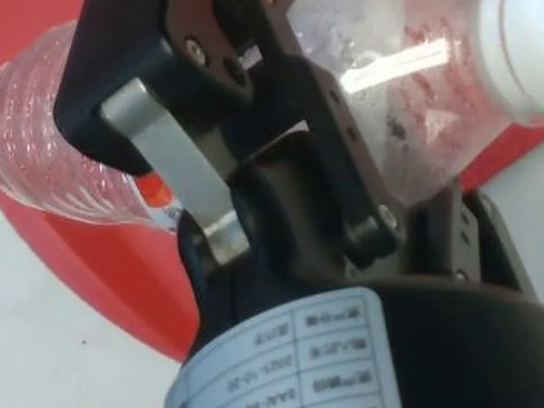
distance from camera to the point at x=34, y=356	59.2cm
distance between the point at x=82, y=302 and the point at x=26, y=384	7.9cm
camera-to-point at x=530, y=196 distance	44.6cm
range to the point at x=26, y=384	60.1cm
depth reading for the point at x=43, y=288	57.3cm
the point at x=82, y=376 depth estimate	58.3cm
